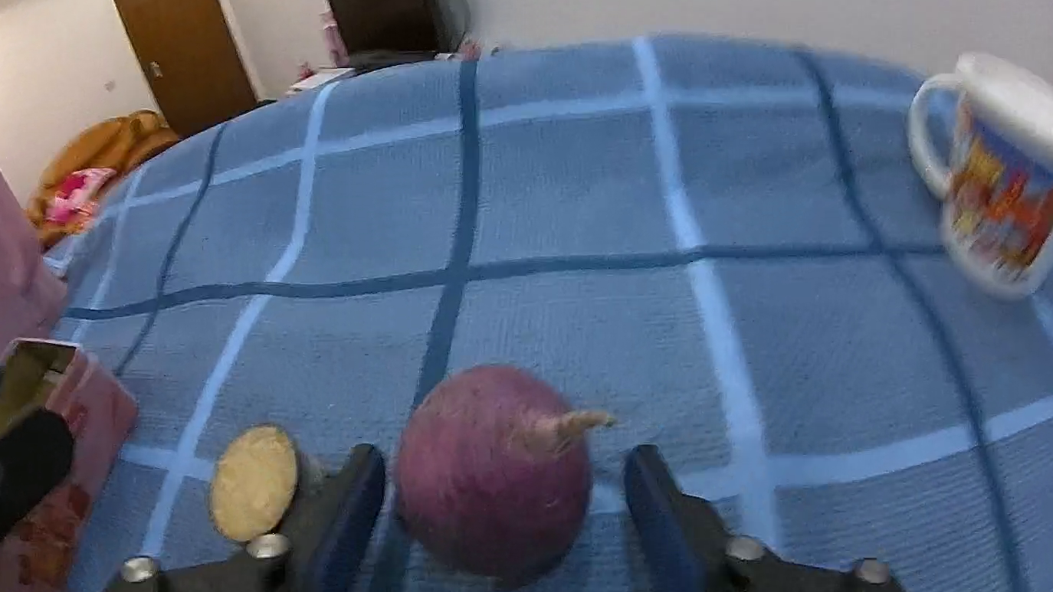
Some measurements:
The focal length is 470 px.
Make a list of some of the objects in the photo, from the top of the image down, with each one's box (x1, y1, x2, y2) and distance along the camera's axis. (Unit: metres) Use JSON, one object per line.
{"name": "pink bottle", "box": [320, 11, 349, 67], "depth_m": 1.962}
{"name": "purple onion", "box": [394, 365, 614, 582], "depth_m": 0.092}
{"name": "round beige wooden disc", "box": [210, 425, 298, 542], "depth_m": 0.111}

